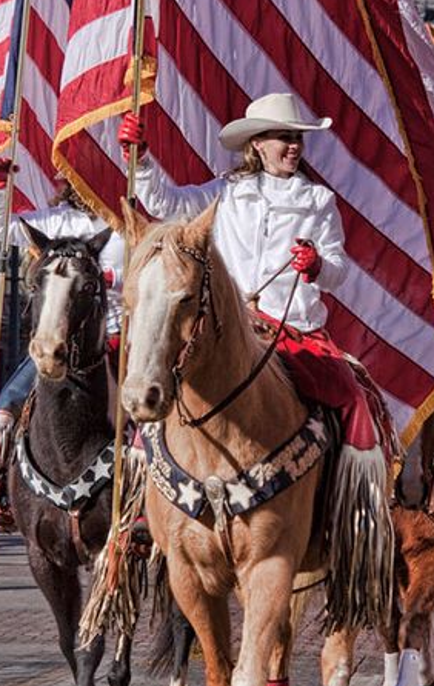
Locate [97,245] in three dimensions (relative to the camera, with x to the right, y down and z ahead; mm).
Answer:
(-518, -424, 10443)

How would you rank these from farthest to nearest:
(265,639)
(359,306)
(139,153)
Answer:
(359,306), (139,153), (265,639)

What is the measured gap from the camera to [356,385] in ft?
30.1

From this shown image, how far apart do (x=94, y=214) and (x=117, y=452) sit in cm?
223

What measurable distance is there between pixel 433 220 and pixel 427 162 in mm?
296

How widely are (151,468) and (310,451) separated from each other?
1.91 feet

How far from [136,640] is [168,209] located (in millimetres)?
5223

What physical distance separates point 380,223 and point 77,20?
1.85m

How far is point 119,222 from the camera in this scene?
11.2m

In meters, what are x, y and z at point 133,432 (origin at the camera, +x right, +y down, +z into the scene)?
(-0.37, 0.40, 10.70)

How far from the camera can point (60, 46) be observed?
1488cm

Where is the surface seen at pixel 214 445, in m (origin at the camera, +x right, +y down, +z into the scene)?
(-0.01, 0.36, 8.38)

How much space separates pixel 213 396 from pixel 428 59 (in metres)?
4.38

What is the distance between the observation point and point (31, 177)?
14.7 metres

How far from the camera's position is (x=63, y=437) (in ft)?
34.0

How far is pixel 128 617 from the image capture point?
990 centimetres

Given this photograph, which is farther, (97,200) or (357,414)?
(97,200)

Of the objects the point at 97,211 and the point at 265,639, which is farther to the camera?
the point at 97,211

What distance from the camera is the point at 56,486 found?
33.9 ft

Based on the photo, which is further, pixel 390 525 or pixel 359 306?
pixel 359 306

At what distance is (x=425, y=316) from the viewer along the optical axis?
1202 centimetres

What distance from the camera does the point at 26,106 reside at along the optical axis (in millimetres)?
14802

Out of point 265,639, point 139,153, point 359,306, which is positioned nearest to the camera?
point 265,639
